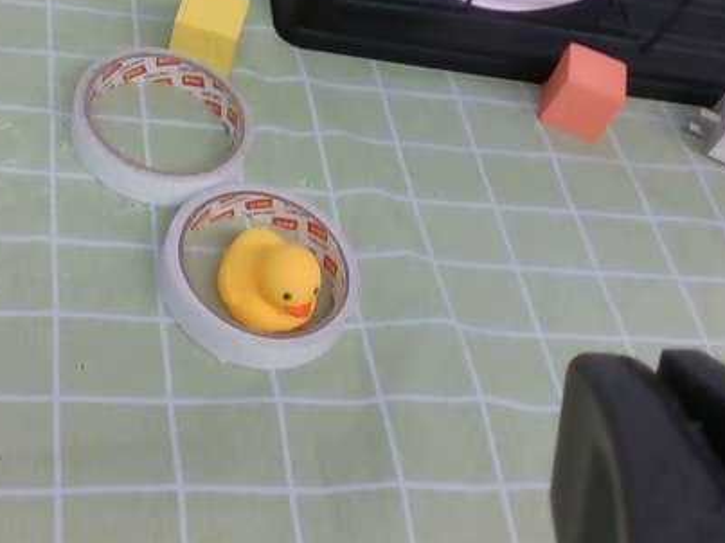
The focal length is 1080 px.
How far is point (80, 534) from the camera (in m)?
0.417
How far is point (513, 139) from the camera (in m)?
0.630
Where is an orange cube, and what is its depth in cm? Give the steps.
Location: (585, 90)
Edge pixels: (569, 132), (600, 53)
Span in pixels = √((600 - 569)² + (132 - 53)²) = 85 px
Actual span ≈ 4.9 cm
Depth = focal length × actual span / span in pixels = 1080 × 4.9 / 85 = 62.3 cm
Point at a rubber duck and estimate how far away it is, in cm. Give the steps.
Location: (270, 277)
Edge pixels: (221, 260), (313, 306)
Span in pixels = √((313 - 221)² + (306 - 260)²) = 103 px
Actual span ≈ 4.9 cm
Depth = focal length × actual span / span in pixels = 1080 × 4.9 / 103 = 51.4 cm
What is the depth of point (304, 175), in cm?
56.9
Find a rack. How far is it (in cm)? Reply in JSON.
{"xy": [709, 18], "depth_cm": 73.1}
